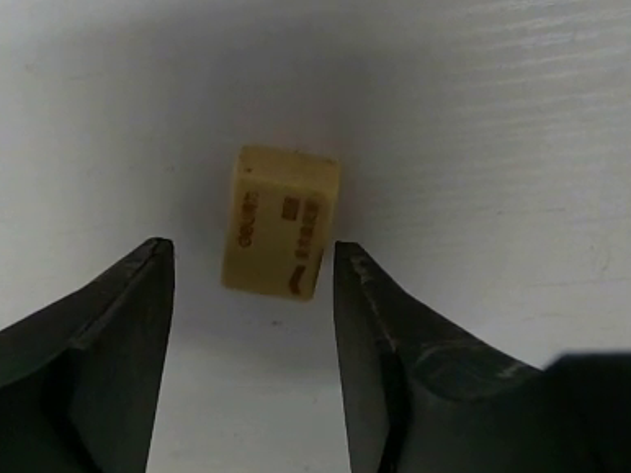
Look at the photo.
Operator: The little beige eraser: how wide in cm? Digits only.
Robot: 2.1
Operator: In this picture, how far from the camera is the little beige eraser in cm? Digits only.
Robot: 13.5
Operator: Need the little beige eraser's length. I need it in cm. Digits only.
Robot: 3.4
